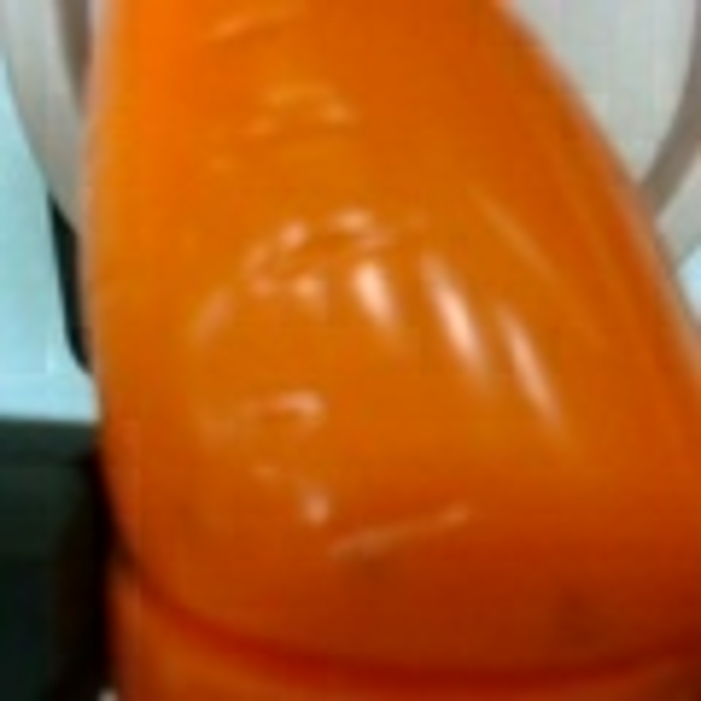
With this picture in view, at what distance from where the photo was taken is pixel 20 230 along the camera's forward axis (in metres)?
0.178

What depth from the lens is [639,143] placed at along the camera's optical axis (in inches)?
6.39

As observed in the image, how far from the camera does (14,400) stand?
0.618ft

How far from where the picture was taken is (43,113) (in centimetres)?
15.8

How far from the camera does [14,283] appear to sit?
0.591 ft

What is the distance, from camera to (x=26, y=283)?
18.0 centimetres

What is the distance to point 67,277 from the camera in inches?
7.13

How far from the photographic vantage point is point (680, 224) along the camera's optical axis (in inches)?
6.46

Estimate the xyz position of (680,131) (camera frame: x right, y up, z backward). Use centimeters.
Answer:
(5.3, 4.3, -15.7)

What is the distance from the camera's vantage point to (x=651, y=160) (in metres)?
0.161
